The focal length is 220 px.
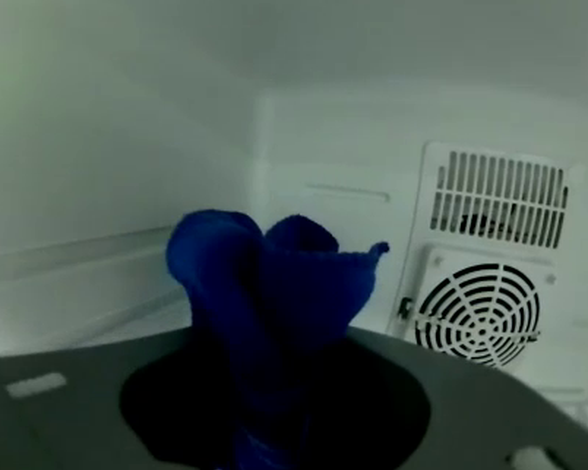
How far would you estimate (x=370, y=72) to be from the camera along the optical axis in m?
0.10

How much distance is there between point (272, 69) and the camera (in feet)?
0.36

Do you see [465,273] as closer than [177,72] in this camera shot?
No

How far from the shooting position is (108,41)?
0.05m

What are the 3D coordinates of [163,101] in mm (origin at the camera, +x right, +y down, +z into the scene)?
(-63, -63, 85)

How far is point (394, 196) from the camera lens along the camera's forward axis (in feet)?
0.41

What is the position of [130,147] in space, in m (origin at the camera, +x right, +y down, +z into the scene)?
(-0.072, -0.038, 0.078)

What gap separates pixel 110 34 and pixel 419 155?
0.16 meters

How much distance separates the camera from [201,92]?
102 mm

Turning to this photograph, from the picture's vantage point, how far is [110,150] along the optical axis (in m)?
0.07

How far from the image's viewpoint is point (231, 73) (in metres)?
0.11

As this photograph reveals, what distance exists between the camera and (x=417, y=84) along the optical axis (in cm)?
10.0

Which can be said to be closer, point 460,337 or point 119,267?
point 119,267

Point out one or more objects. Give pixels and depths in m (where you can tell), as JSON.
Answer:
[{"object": "blue cloth", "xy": [274, 280], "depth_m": 0.067}, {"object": "round fan grille", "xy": [483, 311]}]

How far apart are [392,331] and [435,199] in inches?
3.56

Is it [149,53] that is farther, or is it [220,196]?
[220,196]

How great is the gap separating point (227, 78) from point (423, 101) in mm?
117

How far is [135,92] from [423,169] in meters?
0.15
